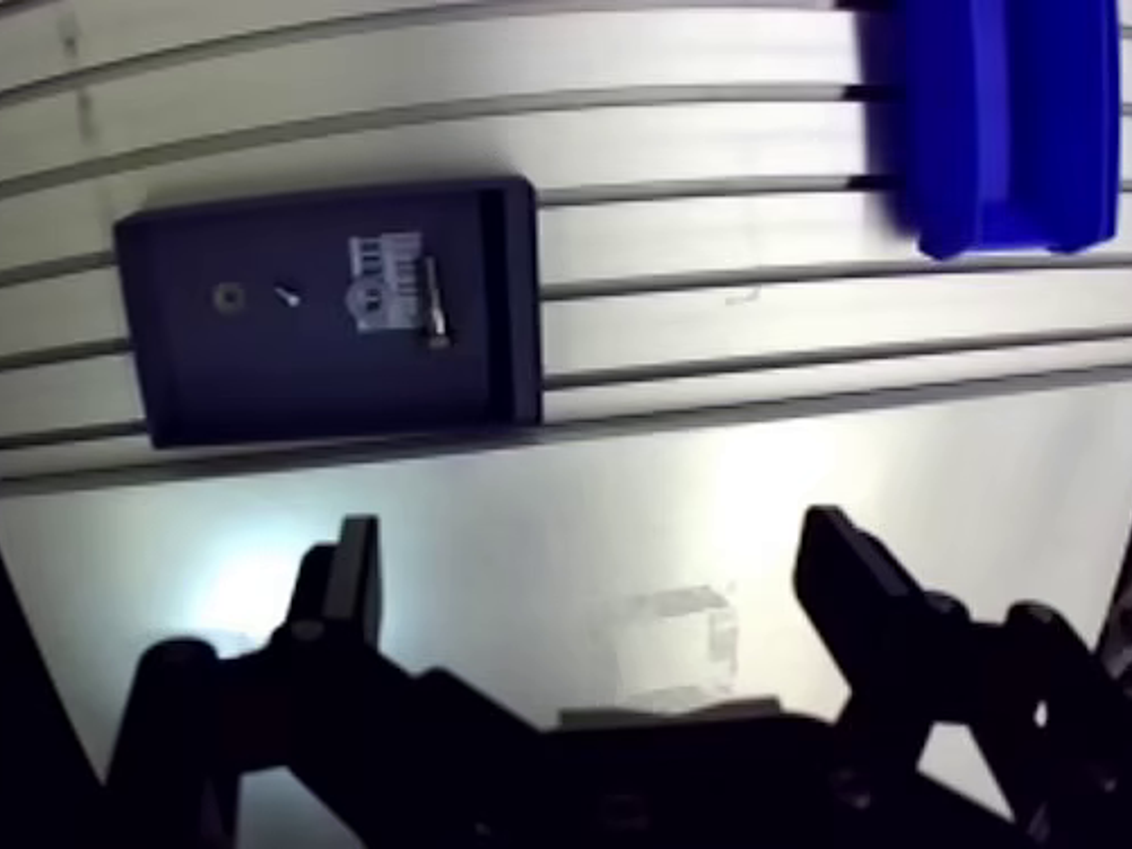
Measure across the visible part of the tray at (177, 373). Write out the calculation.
Physical span ≈ 20.9 cm
Opposite edges: (129, 329), (539, 301)
Span in pixels = sqrt((539 - 129)^2 + (329 - 301)^2) = 411 px
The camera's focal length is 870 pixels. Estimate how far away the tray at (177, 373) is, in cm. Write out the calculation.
Distance = focal length * physical span / span in pixels = 870 * 20.9 / 411 = 44.2 cm
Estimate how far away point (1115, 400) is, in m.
0.454
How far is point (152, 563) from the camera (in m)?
0.502
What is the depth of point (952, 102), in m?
0.352
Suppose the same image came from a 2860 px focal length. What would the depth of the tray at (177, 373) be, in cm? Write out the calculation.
Distance = focal length * physical span / span in pixels = 2860 * 20.9 / 411 = 145.4 cm
